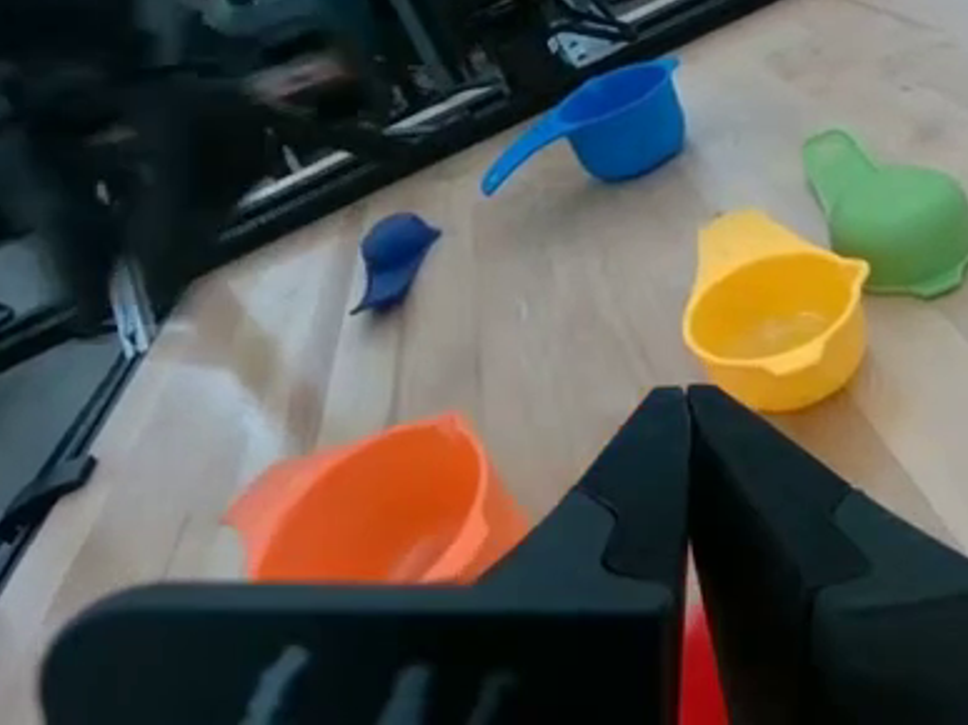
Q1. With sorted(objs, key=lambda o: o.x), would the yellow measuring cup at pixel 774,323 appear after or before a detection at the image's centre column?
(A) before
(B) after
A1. B

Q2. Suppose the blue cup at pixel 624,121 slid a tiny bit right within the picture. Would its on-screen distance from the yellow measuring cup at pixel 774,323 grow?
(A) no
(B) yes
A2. A

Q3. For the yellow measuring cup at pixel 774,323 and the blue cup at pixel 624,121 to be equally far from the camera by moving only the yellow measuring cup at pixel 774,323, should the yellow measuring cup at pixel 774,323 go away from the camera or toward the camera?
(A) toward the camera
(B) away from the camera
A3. B

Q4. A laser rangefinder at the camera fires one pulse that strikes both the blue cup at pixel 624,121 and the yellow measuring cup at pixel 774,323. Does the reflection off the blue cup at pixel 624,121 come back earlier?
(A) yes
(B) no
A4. B

